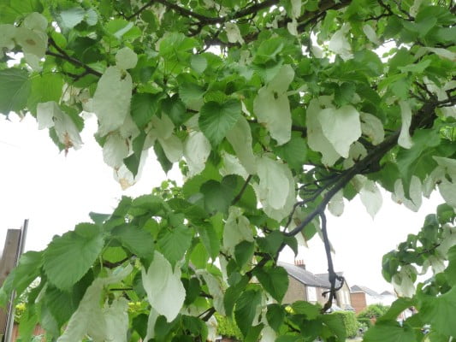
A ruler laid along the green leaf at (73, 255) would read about 0.14 m.
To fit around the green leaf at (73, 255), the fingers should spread 0.09 m.
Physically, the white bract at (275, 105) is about 0.15 m in length.
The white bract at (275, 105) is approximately 0.07 m in width.
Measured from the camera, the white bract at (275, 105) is 1.23 m away.
